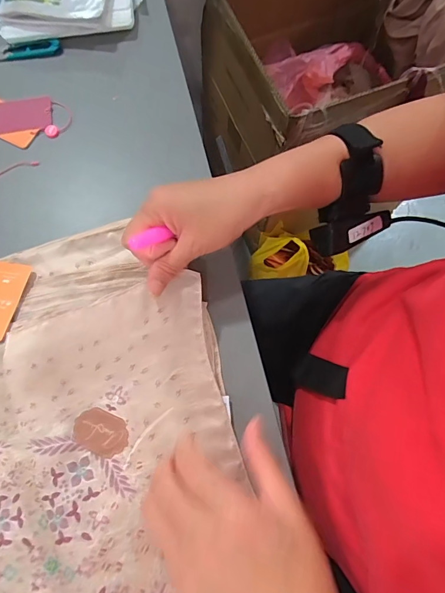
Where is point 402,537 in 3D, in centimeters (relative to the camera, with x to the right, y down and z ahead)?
(10.2, 13.7, 24.1)

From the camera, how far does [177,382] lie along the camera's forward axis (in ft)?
1.122

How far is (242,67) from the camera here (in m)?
0.666

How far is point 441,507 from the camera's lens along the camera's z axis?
0.723 ft

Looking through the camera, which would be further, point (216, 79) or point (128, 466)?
point (216, 79)

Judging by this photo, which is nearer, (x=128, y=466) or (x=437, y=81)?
(x=128, y=466)

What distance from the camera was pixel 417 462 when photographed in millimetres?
246

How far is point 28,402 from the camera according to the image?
31.7 centimetres

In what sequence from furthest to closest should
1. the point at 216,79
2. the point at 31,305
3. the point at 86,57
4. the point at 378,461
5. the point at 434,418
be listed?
the point at 216,79 → the point at 86,57 → the point at 31,305 → the point at 378,461 → the point at 434,418

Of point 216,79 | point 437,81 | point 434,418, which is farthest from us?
point 216,79

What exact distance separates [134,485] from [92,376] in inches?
3.73

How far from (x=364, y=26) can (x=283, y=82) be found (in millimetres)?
305

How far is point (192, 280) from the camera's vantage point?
1.091 ft

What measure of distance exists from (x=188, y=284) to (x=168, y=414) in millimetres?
114

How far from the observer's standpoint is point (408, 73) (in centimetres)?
60.3

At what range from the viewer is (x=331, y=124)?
62.0 centimetres

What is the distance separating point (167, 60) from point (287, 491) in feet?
1.511

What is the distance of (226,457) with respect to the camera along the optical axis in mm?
338

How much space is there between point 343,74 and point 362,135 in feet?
2.176

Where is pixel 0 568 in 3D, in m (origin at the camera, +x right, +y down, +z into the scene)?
(-0.180, 0.217, 0.312)

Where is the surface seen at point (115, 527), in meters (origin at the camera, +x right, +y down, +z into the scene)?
(-0.084, 0.177, 0.305)

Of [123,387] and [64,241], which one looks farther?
[64,241]

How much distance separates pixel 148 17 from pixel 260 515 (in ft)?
1.829
